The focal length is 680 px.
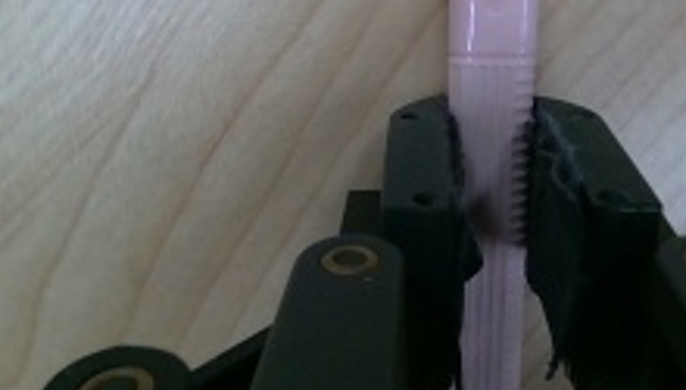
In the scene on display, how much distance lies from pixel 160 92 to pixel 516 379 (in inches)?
2.67

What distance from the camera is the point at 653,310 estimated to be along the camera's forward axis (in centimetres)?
7.1

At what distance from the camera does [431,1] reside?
97mm

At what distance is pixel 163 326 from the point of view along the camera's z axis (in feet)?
0.39

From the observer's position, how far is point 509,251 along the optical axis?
0.09 meters

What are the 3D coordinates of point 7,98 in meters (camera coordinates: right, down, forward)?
(-0.049, -0.015, 0.106)

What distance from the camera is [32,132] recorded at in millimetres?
108

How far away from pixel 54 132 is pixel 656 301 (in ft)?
0.29

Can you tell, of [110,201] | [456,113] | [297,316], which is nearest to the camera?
[297,316]

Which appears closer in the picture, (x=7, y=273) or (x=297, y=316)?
(x=297, y=316)

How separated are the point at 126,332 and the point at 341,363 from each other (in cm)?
6.8

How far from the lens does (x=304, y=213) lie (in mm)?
110

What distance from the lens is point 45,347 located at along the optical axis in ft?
0.39

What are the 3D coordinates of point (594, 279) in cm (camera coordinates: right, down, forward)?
(2.8, 1.0, 7.4)

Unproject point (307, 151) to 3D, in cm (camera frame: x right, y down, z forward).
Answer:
(-0.5, -0.7, 10.6)

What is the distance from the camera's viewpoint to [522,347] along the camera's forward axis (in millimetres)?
100

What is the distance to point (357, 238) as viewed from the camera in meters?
0.07

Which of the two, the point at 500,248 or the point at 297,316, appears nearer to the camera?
the point at 297,316

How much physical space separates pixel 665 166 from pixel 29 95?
0.10m

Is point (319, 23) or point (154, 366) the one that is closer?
point (154, 366)

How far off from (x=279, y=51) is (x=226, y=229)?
0.03 m

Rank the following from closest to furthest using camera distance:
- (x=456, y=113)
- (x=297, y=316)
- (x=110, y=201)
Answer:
1. (x=297, y=316)
2. (x=456, y=113)
3. (x=110, y=201)
